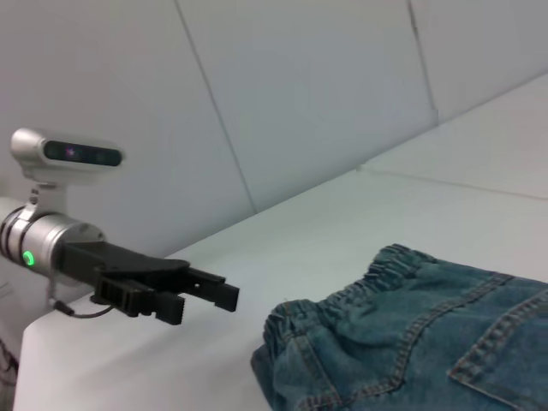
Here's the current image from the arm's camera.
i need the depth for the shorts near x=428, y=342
I'd estimate 365 mm.
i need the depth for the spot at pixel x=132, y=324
I'd estimate 653 mm.
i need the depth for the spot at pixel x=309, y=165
I'd estimate 931 mm.
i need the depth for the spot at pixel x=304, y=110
I'd estimate 895 mm.
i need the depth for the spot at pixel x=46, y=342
I'd estimate 695 mm.
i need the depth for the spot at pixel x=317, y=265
I'd estimate 623 mm.
